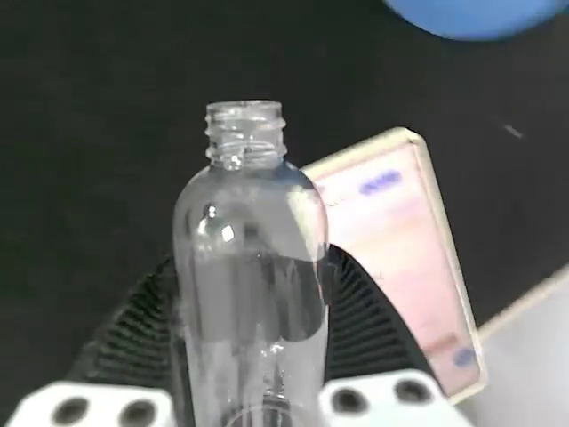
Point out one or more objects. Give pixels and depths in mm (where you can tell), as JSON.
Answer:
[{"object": "uncapped clear bottle", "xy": [244, 223]}, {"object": "pale board", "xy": [400, 250], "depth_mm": 226}, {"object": "held bottle", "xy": [251, 258], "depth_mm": 112}]

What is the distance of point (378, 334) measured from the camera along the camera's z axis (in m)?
0.10

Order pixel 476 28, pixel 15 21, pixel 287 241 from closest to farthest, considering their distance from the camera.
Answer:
pixel 287 241, pixel 15 21, pixel 476 28

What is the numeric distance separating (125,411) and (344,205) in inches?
6.21

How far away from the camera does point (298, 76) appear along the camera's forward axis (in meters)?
0.20

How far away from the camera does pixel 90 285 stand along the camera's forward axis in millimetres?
196

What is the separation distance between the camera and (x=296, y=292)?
116 millimetres

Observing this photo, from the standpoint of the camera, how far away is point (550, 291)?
0.27 metres

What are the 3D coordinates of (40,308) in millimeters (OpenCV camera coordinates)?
(-114, 47, 192)

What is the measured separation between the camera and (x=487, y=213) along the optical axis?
24.2 centimetres

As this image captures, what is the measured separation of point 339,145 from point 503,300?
5.86 inches

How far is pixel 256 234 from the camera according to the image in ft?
0.37

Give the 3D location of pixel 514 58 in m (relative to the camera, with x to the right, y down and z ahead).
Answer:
(0.133, -0.085, 0.229)

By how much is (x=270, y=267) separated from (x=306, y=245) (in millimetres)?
12

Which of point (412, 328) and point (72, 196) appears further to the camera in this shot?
point (412, 328)

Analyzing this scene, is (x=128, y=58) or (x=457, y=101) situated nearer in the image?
(x=128, y=58)

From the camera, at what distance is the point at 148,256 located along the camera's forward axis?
0.20 m

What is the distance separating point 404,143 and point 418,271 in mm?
73
